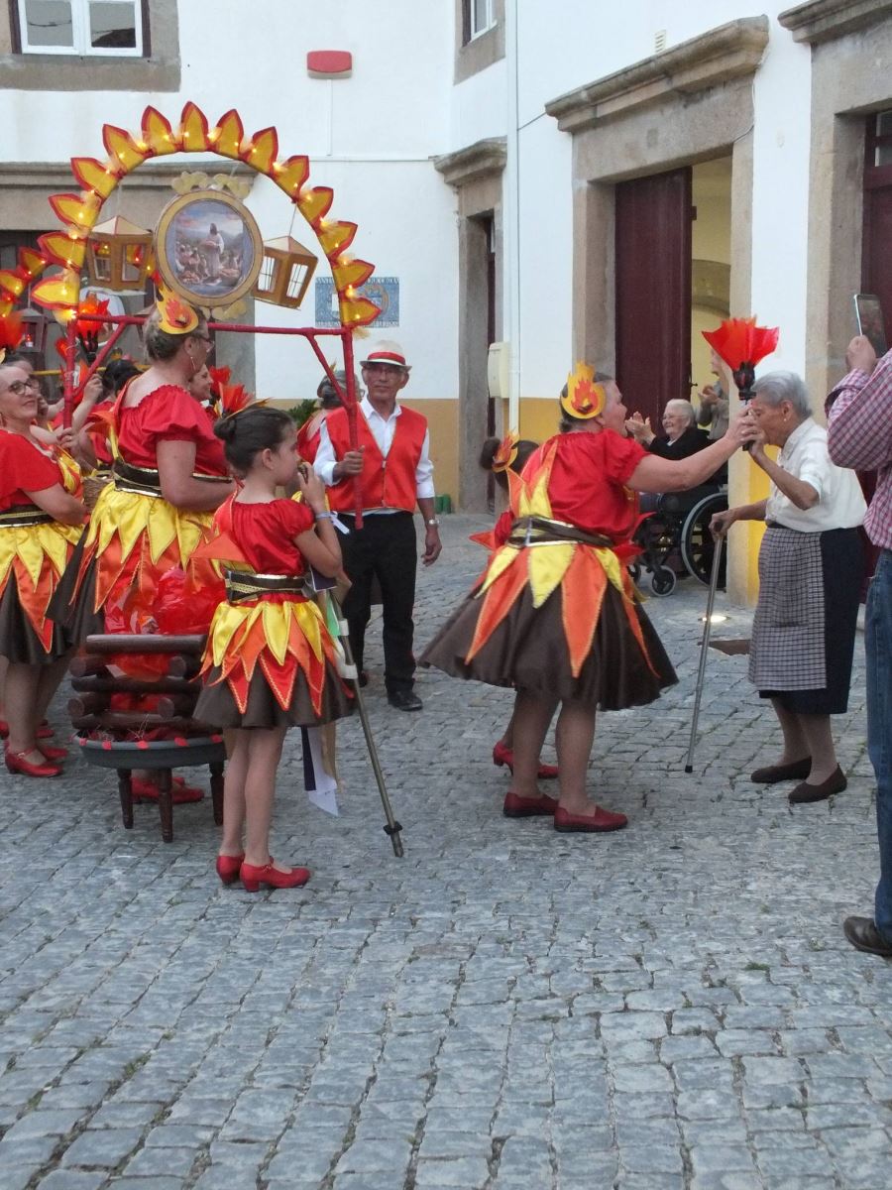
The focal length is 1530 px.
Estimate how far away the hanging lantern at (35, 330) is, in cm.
1127.3
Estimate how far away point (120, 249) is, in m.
6.55
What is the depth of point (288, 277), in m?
6.07
